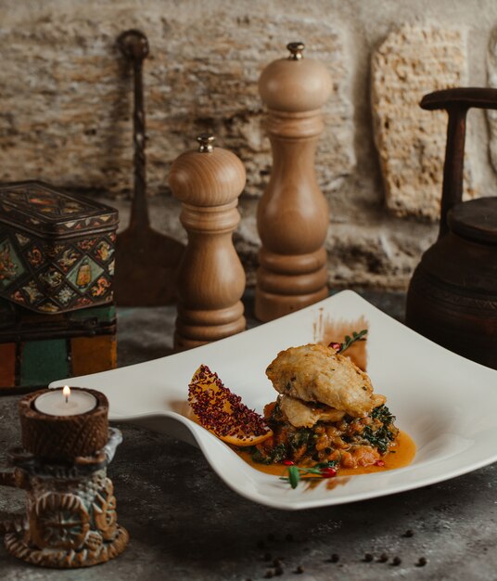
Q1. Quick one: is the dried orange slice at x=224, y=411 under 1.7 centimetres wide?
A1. No

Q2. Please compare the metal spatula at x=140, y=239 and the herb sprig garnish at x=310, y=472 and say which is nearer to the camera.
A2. The herb sprig garnish

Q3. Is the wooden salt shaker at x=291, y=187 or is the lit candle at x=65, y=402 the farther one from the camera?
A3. The wooden salt shaker

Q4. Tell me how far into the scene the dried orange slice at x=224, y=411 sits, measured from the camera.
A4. 113.2 centimetres

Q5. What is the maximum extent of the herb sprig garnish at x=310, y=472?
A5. 3.9 centimetres

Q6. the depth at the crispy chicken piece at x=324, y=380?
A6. 108.2 centimetres

